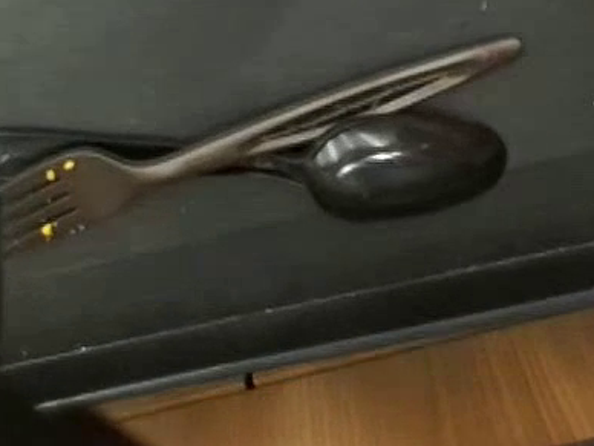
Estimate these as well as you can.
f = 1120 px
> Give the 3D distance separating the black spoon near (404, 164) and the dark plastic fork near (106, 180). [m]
Best guess: 0.089 m.
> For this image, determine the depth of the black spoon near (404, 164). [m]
Roughly 0.340 m.
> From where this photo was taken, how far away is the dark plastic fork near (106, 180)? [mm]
Roughly 337 mm.
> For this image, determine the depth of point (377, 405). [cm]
Roughly 37.7 cm from the viewpoint.
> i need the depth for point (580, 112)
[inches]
Somewhere near 13.2 in.
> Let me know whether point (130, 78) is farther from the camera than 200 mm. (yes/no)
Yes.
